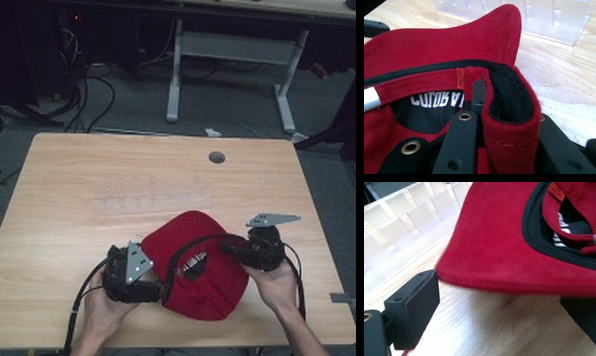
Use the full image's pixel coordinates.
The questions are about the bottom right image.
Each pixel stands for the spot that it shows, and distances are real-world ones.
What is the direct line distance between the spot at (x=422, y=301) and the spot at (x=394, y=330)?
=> 16 millimeters
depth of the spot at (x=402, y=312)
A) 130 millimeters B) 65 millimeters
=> B
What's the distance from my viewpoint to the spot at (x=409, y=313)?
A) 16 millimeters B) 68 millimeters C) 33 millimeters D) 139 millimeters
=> B
